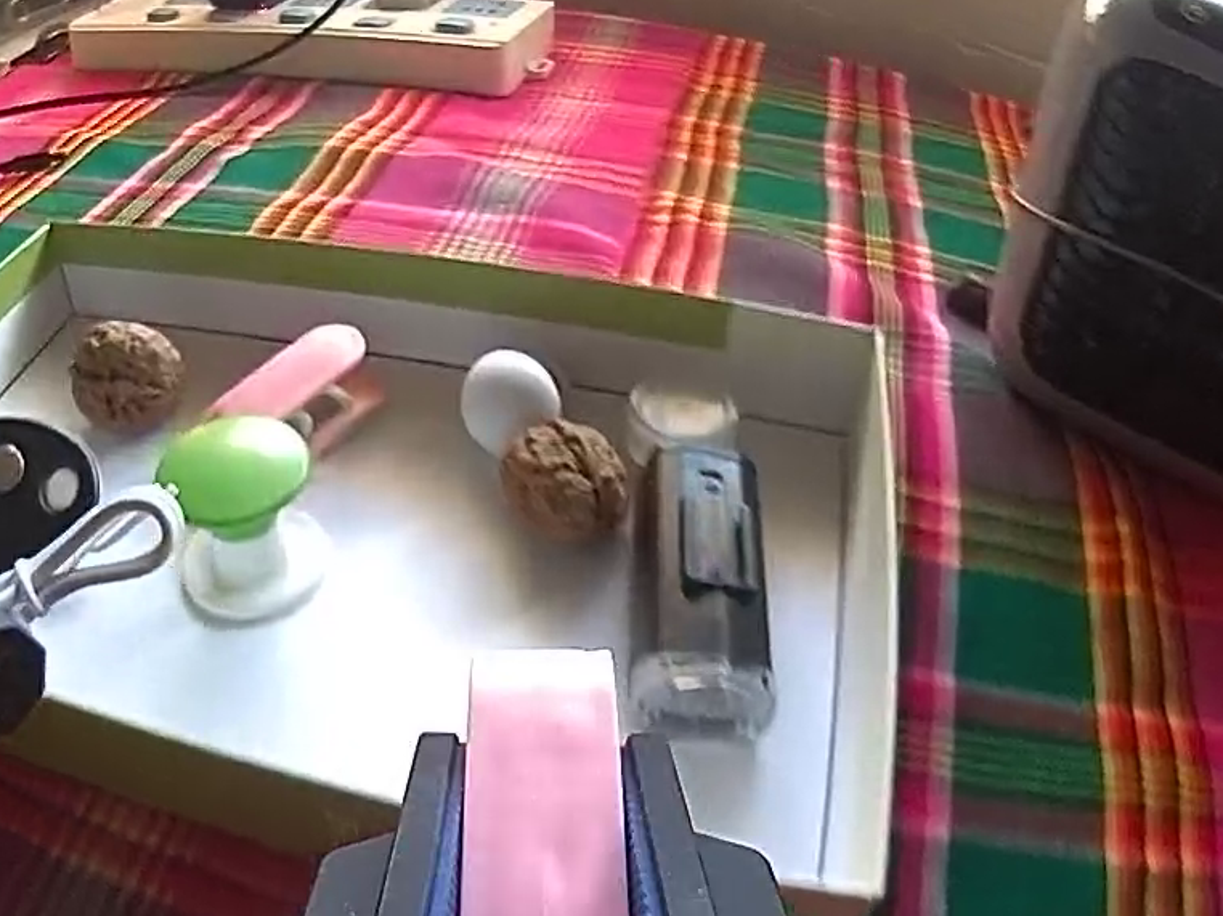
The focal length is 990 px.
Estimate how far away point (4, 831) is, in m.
0.173
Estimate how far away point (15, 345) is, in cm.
26.3
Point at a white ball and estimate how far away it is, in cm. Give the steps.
Location: (506, 392)
Edge pixels: (465, 425), (545, 369)
Size in pixels = √((545 - 465)² + (425 - 369)²) = 98 px
Real size ≈ 2.4 cm
Distance from the camera = focal length · real size / size in pixels = 990 · 2.4 / 98 = 24.2 cm
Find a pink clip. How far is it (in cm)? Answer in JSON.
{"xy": [541, 878], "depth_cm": 9.9}
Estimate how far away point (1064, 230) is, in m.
0.224
